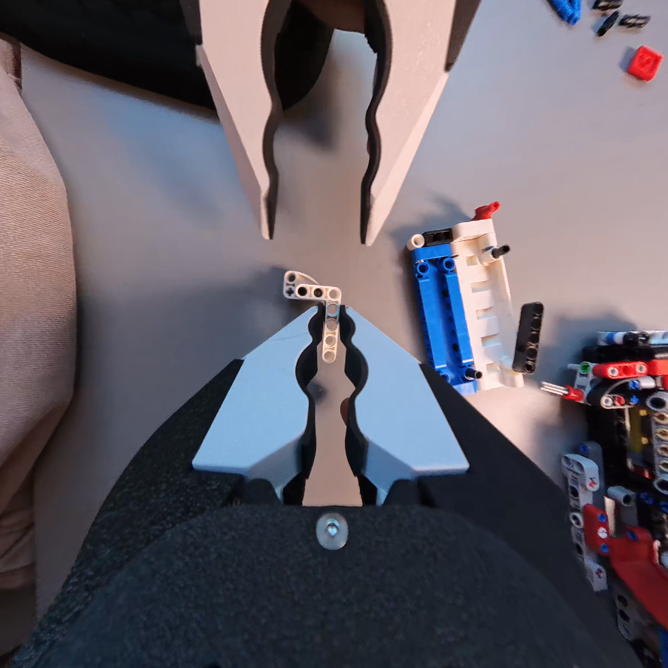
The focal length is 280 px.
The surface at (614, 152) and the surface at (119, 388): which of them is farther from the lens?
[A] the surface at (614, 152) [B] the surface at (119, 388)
A
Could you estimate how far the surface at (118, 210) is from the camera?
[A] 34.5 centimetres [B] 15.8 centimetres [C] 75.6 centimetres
B
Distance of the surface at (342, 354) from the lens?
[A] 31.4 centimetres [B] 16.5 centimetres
B
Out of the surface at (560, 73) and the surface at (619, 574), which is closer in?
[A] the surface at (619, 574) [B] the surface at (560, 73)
A
